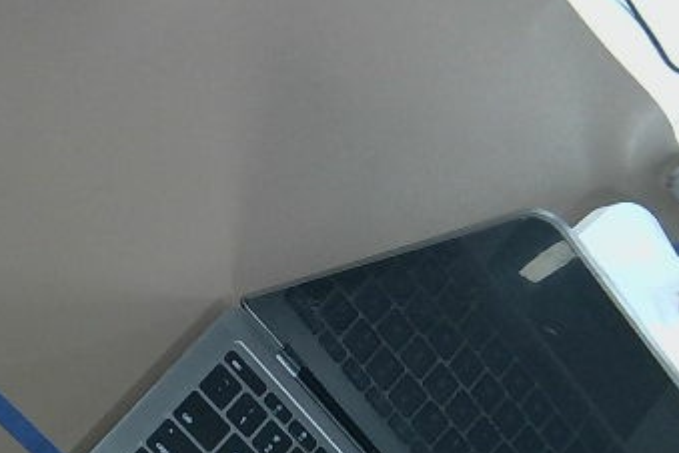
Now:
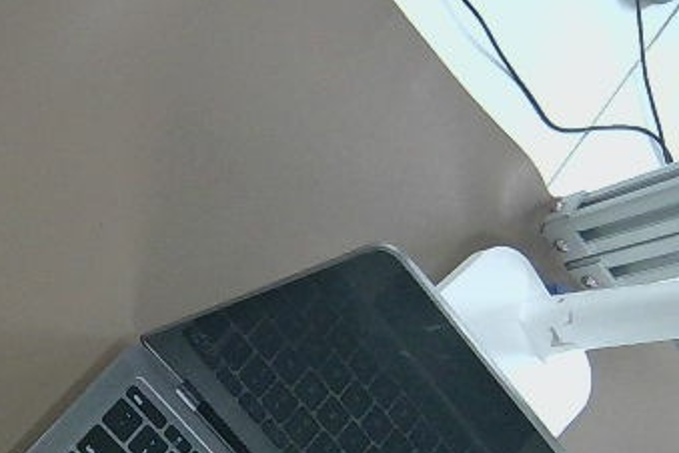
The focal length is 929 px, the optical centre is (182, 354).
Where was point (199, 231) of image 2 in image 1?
[302, 186]
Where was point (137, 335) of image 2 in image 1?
[236, 297]
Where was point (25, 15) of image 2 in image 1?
out of view
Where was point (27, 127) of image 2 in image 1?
[122, 74]
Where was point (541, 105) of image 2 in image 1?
[664, 46]
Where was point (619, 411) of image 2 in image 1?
out of view
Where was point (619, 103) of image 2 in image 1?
out of view
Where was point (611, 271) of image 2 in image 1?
out of view
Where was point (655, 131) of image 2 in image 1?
out of view
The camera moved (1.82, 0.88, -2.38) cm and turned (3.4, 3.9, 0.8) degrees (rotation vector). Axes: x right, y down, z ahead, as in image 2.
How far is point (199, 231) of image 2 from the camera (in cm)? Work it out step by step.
In image 1: (302, 186)
Lens distortion: small
With the camera's turn undone = (302, 186) rotated by (-3.4, -3.9, -0.8) degrees = (235, 242)
Disparity in x = 235 − 199 = 36 px
Pixels from centre = 235 − 182 = 53 px
Depth = (focal length × move right − pixels from centre × move ahead) / disparity = (929 × 1.82 − 53 × (-2.38)) / 36 = (1690.78 − (-126.14)) / 36 = 1816.92 / 36 = 50.5 cm
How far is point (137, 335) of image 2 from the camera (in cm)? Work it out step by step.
In image 1: (236, 297)
Lens distortion: small
With the camera's turn undone = (236, 297) rotated by (-3.4, -3.9, -0.8) degrees = (172, 352)
Disparity in x = 172 − 137 = 35 px
Pixels from centre = 172 − 182 = -10 px
Depth = (focal length × move right − pixels from centre × move ahead) / disparity = (929 × 1.82 − (-10) × (-2.38)) / 35 = (1690.78 − 23.8) / 35 = 1666.98 / 35 = 47.6 cm
